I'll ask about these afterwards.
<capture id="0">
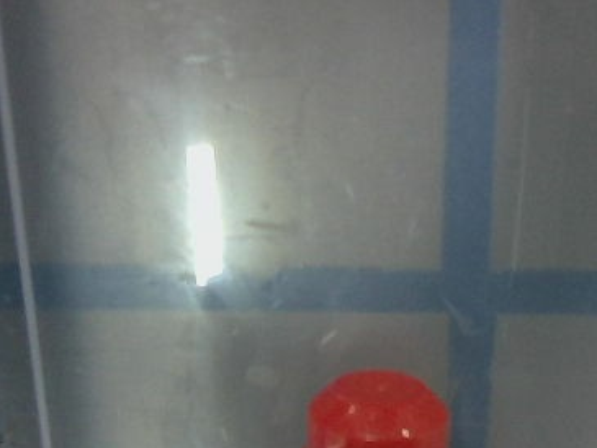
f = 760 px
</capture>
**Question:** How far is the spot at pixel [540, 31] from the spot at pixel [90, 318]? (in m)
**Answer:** 0.109

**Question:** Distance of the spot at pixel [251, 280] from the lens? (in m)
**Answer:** 0.160

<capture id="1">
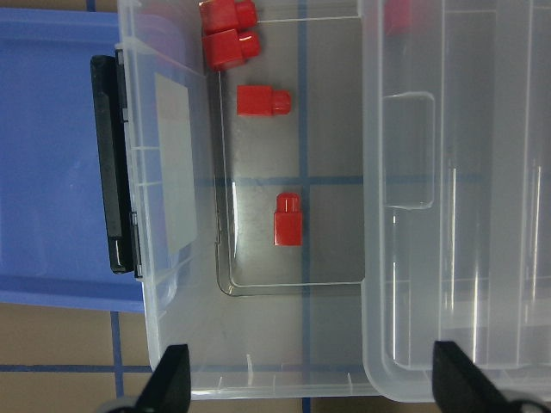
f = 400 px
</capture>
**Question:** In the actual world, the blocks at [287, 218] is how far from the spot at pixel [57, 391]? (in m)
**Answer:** 0.382

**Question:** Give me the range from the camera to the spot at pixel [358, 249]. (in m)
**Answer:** 0.477

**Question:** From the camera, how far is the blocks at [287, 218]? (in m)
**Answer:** 0.435

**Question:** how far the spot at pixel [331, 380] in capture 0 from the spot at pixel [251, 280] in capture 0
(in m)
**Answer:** 0.028

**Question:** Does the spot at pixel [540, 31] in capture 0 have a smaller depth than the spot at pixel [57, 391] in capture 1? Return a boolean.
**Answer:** True

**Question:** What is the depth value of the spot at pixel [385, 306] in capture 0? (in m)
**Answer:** 0.159

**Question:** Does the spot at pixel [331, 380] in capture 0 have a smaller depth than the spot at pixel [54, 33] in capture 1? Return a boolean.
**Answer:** True

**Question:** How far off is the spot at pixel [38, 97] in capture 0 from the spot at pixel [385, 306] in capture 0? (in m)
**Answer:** 0.082

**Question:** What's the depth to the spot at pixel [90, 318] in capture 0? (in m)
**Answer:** 0.164

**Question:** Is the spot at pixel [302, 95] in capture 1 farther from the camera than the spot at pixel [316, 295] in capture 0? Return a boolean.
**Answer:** True

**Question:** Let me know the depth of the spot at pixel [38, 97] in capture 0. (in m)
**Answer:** 0.155

